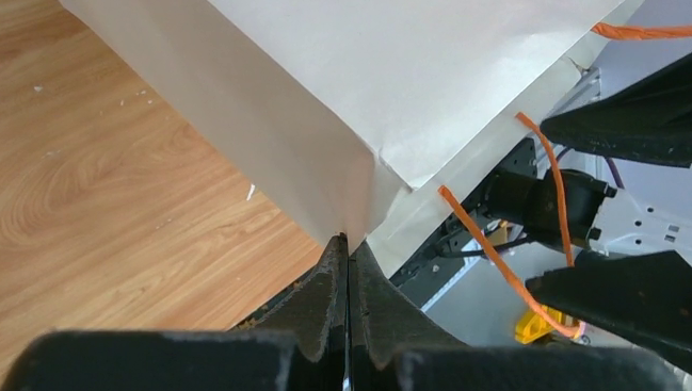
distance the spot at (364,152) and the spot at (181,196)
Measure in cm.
approximately 28.1 centimetres

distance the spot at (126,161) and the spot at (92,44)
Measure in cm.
approximately 7.8 centimetres

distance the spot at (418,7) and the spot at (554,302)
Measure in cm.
approximately 15.0 centimetres

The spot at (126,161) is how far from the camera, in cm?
approximately 32.0 centimetres

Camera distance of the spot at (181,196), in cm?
approximately 35.0 centimetres

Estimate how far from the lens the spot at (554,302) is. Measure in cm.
approximately 20.3 centimetres

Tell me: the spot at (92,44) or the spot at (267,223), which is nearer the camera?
the spot at (92,44)

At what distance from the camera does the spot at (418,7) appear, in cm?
approximately 11.3 centimetres

